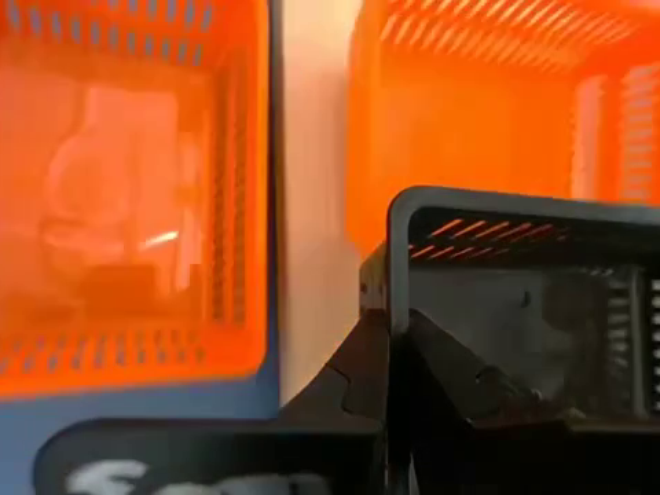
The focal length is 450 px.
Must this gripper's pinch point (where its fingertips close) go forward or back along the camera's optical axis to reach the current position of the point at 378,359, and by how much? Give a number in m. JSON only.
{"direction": "back", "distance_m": 0.033}

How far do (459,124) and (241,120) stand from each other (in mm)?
122

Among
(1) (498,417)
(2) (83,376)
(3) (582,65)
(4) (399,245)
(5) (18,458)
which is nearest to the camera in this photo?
(1) (498,417)

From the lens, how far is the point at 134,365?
16.2 cm

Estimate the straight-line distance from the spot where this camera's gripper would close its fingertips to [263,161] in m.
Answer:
0.097

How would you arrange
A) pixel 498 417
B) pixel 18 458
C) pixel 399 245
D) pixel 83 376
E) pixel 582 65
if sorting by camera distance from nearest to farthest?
pixel 498 417
pixel 399 245
pixel 83 376
pixel 18 458
pixel 582 65

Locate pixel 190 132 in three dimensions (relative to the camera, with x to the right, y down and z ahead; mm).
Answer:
(-68, -56, 220)

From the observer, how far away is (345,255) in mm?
207

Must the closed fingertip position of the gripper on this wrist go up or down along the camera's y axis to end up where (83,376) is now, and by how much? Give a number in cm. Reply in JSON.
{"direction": "down", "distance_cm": 2.5}

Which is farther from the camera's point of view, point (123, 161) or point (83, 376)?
point (123, 161)

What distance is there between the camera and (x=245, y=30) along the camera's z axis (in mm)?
185

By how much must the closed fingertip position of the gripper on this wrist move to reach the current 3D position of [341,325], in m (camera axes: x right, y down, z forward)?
(-0.009, 0.017, 0.095)

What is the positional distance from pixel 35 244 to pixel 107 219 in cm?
2.9

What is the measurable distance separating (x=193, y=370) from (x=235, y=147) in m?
0.094

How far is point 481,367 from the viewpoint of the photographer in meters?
0.072

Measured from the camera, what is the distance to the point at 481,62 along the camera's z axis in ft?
0.822

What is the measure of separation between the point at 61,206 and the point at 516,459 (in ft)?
0.675

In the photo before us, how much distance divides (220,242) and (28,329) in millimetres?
85

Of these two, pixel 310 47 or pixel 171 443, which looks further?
pixel 310 47

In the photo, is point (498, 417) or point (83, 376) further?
point (83, 376)

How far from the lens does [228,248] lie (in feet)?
0.654

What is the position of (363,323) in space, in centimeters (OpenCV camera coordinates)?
(0.7, 1.6, 9.5)

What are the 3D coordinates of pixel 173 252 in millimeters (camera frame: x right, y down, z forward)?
(-73, 2, 212)

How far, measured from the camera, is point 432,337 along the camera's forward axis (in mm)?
86

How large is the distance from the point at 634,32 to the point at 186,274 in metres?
0.276

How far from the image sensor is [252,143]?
0.591 ft

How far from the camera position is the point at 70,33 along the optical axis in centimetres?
19.6
